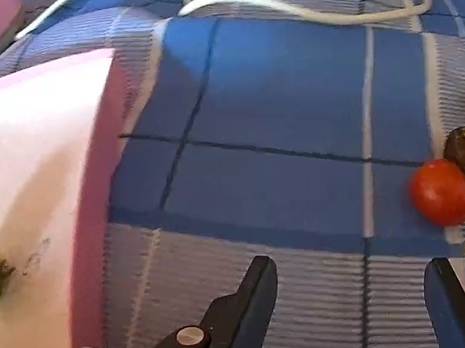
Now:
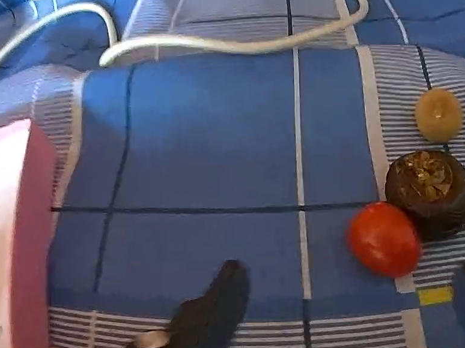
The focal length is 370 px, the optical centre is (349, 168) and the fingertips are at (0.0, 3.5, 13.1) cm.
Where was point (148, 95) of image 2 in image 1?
[227, 45]
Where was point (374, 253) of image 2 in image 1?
[432, 202]
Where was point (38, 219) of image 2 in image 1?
[108, 143]
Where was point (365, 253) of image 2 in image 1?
[423, 201]
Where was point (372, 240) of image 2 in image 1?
[431, 190]
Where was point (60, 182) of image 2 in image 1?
[131, 113]
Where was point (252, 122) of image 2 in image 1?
[323, 81]
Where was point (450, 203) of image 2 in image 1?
out of view
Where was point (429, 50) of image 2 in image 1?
out of view
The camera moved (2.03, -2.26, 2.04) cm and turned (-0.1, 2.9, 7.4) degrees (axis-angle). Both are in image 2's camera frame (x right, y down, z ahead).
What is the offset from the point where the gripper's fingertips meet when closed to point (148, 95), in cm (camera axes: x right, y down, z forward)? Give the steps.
In image 1: (227, 45)
Lens distortion: too large to triangulate
Estimated depth ≈ 17.8 cm
Right of the camera ≈ -11.0 cm
Down from the camera ≈ -4.0 cm
From the fingertips = (right, down, depth) - fingertips = (-11.0, -4.0, 17.8) - (0.0, 3.5, 13.1) = (-11.0, -7.5, 4.7) cm
Between the fingers? no
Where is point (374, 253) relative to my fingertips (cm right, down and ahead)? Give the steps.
In image 1: (432, 202)
Lens distortion: small
With the camera's turn undone = (432, 202) rotated by (0.1, -2.9, -7.4) degrees = (416, 191)
Disparity in y = 191 - 253 = -62 px
Pixels from centre = 191 - 168 = 23 px
Depth = (focal length × move down - pixels from centre × move ahead) / disparity = (370 × (-2.26) - 23 × 2.04) / (-62) = (-836.2 - 46.92) / (-62) = -883.12 / (-62) = 14.2 cm
Right of the camera = (x - centre x) × depth / focal length = (374 - 349) × 14.2 / 370 = 1.0 cm
Down from the camera = (y - centre y) × depth / focal length = (253 - 168) × 14.2 / 370 = 3.3 cm
From the fingertips = (right, down, depth) - fingertips = (1.0, 3.3, 14.2) - (0.0, 3.5, 13.1) = (1.0, -0.2, 1.1) cm
Between the fingers? maybe
